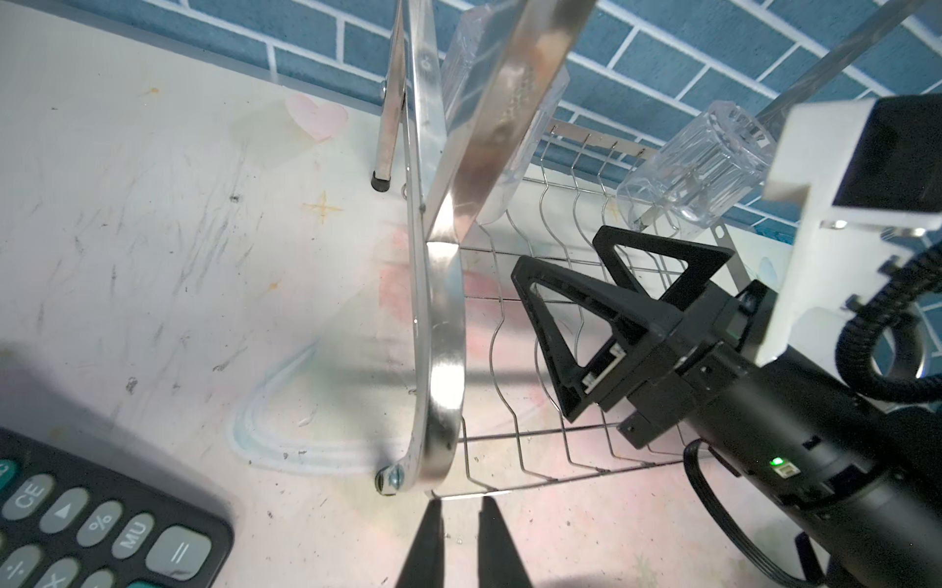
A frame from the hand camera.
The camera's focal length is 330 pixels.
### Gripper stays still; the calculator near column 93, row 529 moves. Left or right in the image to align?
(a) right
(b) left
a

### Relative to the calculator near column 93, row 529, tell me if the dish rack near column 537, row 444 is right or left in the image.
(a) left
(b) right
b

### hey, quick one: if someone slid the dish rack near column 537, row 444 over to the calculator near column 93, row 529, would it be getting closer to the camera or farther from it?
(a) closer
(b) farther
a

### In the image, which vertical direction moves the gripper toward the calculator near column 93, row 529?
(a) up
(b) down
b

